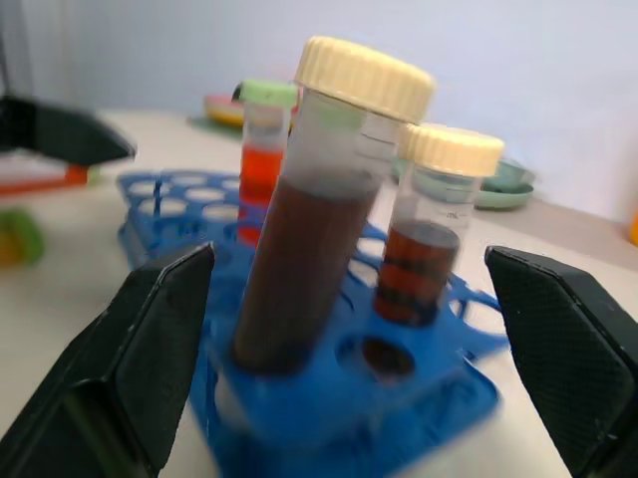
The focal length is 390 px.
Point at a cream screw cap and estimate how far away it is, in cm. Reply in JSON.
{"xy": [344, 70], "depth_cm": 8.8}
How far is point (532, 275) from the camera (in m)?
0.079
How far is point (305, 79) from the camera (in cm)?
9.5
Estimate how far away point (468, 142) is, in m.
0.132
